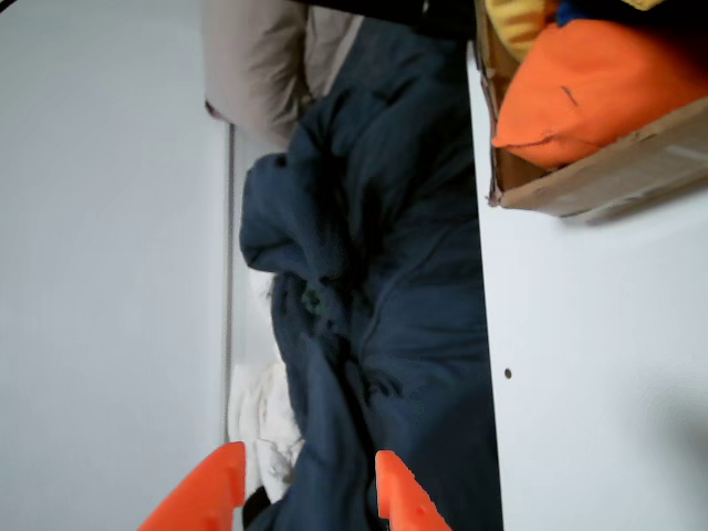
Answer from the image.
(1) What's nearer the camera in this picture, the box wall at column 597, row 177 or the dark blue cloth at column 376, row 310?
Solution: The box wall
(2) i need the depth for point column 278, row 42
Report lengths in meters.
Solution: Roughly 0.706 m
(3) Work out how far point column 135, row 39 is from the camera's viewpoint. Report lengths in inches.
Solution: Roughly 37.8 in
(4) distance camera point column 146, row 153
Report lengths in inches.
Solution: Roughly 39.2 in
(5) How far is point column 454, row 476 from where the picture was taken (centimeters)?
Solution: Roughly 41.0 cm
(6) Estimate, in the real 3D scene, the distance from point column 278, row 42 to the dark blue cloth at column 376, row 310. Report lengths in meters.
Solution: Roughly 0.538 m
